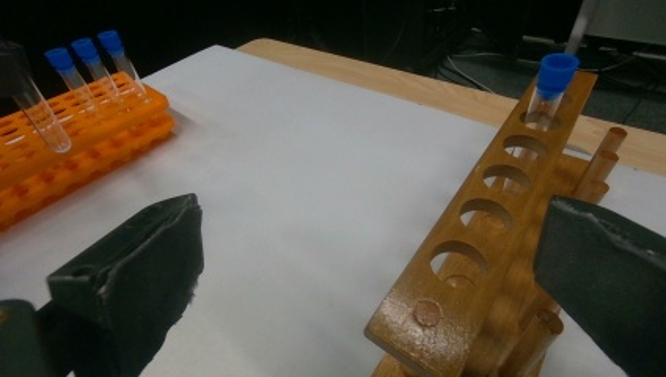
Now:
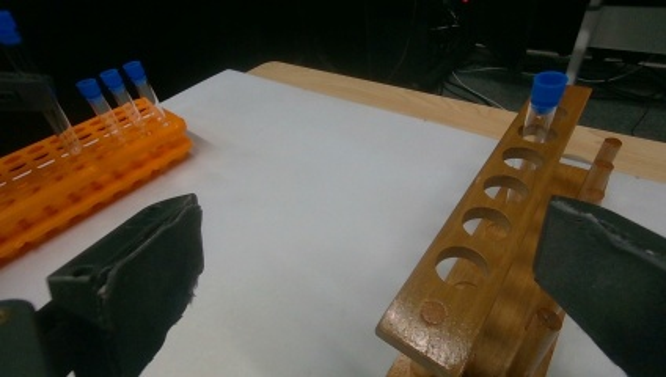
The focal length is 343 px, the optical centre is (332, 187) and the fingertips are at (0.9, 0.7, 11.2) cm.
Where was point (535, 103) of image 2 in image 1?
[541, 88]
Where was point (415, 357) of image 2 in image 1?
[406, 362]
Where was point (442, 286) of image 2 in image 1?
[436, 284]
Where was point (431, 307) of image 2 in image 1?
[425, 307]
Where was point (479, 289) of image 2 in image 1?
[477, 288]
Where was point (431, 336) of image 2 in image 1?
[424, 340]
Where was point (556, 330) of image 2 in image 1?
[558, 333]
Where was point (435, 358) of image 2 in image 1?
[429, 364]
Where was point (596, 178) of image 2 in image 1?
[599, 169]
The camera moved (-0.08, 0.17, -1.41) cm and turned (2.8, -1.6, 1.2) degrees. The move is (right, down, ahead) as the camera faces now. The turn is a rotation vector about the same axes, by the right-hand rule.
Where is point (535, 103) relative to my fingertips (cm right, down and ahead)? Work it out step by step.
Same point in image 1: (541, 88)
Lens distortion: small
Without the rotation = (541, 88) rotated by (-2.8, 1.6, -1.2) degrees = (550, 100)
Parallax in x = 550 − 535 = 15 px
Pixels from centre = 550 − 332 = 218 px
Depth = (focal length × move right − pixels from centre × move ahead) / parallax = (343 × (-0.08) − 218 × (-1.41)) / 15 = (-27.44 − (-307.38)) / 15 = 279.94 / 15 = 18.7 cm
Right of the camera = (x − centre x) × depth / focal length = (535 − 332) × 18.7 / 343 = 11.1 cm
Down from the camera = (y − centre y) × depth / focal length = (103 − 187) × 18.7 / 343 = -4.6 cm
From the fingertips = (right, down, depth) − fingertips = (11.1, -4.6, 18.7) − (0.9, 0.7, 11.2) = (10.2, -5.3, 7.5) cm
Is that point where the fingertips would close? no
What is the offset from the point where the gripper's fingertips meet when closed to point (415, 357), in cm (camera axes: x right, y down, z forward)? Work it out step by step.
Same point in image 1: (406, 362)
Lens distortion: small
Without the rotation = (406, 362) rotated by (-2.8, 1.6, -1.2) degrees = (422, 383)
Parallax in y = 383 − 357 = 26 px
Pixels from centre = 383 − 187 = 196 px
Depth = (focal length × move down − pixels from centre × move ahead) / parallax = (343 × 0.17 − 196 × (-1.41)) / 26 = (58.31 − (-276.36)) / 26 = 334.67 / 26 = 12.9 cm
Right of the camera = (x − centre x) × depth / focal length = (415 − 332) × 12.9 / 343 = 3.1 cm
Down from the camera = (y − centre y) × depth / focal length = (357 − 187) × 12.9 / 343 = 6.4 cm
From the fingertips = (right, down, depth) − fingertips = (3.1, 6.4, 12.9) − (0.9, 0.7, 11.2) = (2.2, 5.7, 1.7) cm
Is that point where the fingertips would close? no
